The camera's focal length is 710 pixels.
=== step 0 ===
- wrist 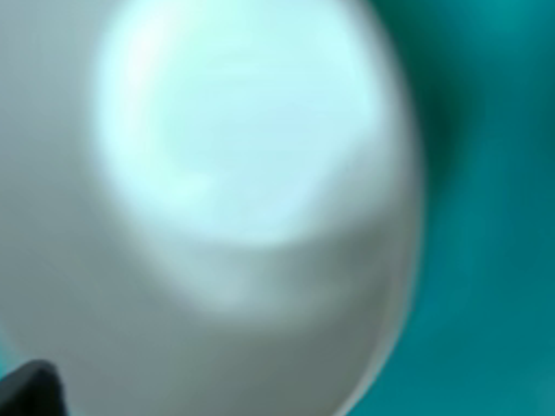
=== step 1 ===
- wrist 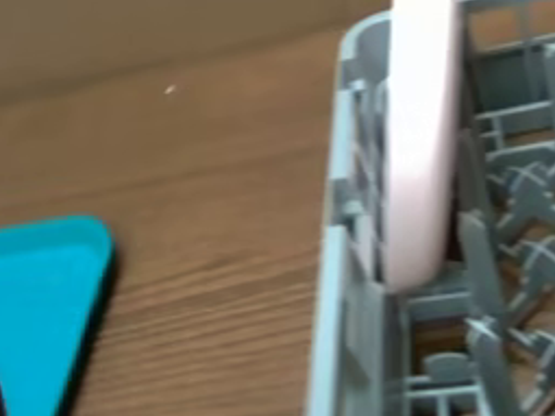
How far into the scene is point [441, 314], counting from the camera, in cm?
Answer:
approx. 36.1 centimetres
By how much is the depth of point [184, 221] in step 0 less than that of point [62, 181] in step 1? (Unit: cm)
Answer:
43.1 centimetres
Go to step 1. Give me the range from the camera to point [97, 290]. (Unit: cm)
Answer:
approx. 47.1 centimetres
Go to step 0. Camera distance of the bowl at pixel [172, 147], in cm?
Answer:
approx. 17.0 centimetres
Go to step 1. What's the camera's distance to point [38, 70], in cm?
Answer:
approx. 70.6 centimetres
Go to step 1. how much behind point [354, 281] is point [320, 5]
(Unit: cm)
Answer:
approx. 29.0 centimetres
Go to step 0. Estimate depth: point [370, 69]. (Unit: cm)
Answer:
approx. 14.5 centimetres
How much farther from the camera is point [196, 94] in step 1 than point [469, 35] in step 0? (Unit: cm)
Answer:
48.6 centimetres
